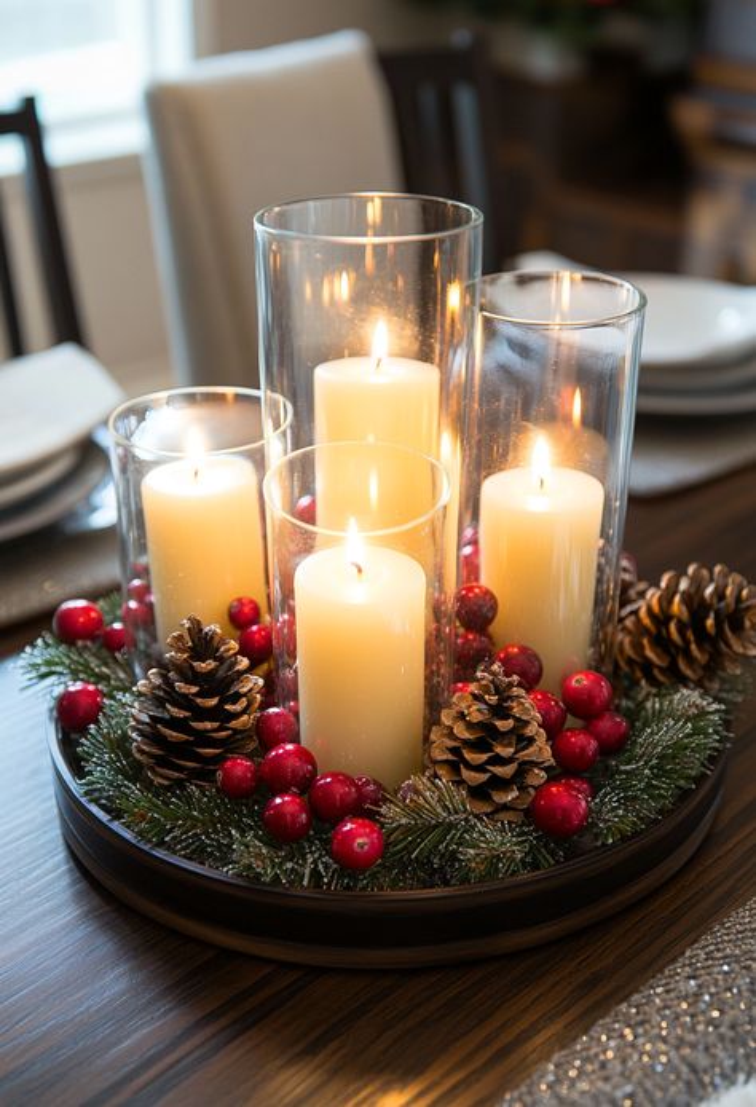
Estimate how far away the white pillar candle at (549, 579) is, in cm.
70.8
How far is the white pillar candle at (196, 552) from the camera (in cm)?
73.7
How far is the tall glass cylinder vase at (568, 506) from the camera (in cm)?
70.3
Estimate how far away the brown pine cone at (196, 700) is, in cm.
65.7
